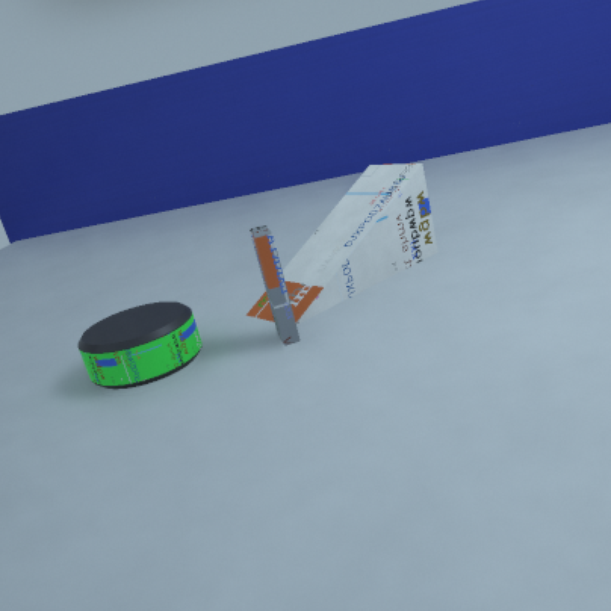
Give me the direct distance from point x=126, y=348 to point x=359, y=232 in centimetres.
21
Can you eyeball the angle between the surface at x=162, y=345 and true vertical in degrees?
1
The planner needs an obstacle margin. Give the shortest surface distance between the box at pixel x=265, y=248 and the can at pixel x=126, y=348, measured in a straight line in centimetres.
6
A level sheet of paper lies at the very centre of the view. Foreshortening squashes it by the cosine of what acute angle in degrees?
71
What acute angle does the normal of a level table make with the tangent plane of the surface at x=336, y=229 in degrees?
65
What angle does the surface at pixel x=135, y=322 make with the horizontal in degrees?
0
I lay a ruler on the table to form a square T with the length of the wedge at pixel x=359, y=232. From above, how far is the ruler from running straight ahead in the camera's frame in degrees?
39
